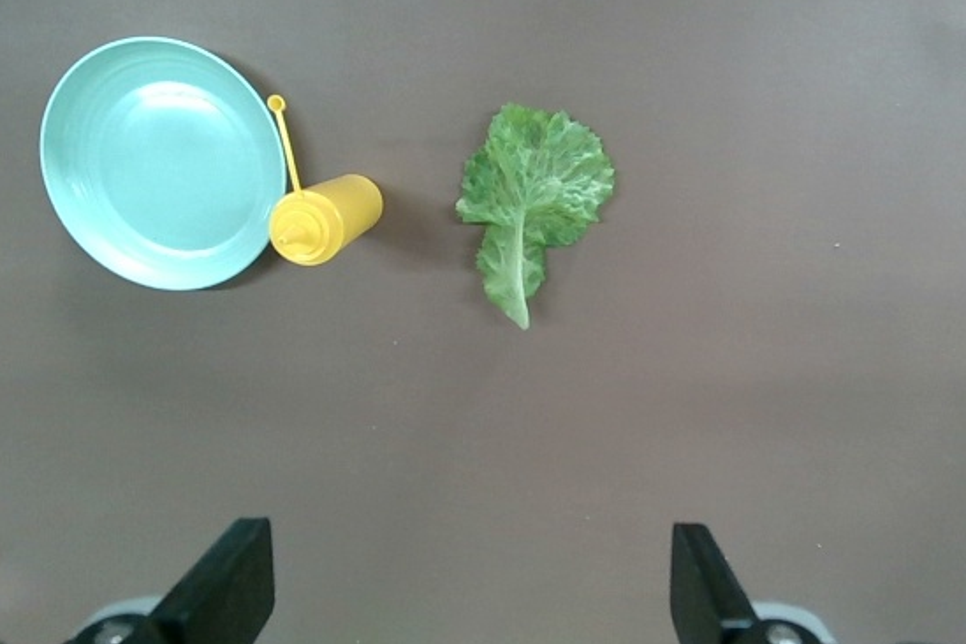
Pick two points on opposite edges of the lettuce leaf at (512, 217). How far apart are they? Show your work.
Real size ≈ 14.2 cm
Opposite edges: (478, 271), (576, 120)
Size in the image = √((576 − 478)² + (271 − 120)²) = 180 px
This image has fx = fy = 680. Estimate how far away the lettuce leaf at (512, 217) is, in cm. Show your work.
Depth = focal length × real size ÷ size in the image = 680 × 14.2 ÷ 180 = 53.6 cm
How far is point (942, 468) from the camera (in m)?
0.604
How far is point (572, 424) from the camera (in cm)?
60.5
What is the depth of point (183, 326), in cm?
59.6
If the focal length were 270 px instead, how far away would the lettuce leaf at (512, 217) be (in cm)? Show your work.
Depth = focal length × real size ÷ size in the image = 270 × 14.2 ÷ 180 = 21.3 cm
